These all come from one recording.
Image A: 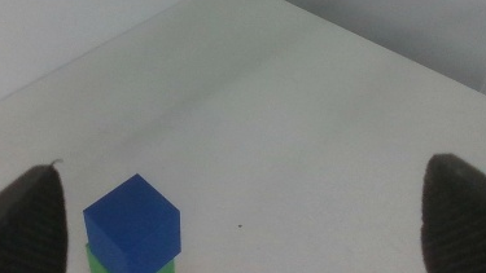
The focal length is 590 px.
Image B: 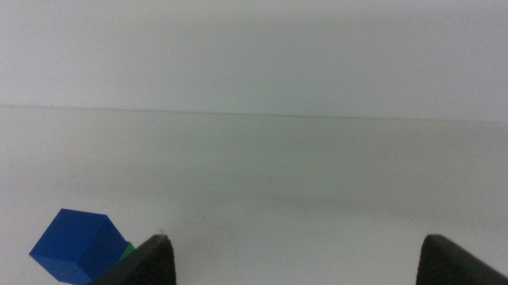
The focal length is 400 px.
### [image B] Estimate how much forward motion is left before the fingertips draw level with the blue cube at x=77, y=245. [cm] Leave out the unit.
20.0

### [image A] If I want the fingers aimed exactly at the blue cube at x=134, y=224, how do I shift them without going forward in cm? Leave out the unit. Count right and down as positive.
-6.9, 19.9

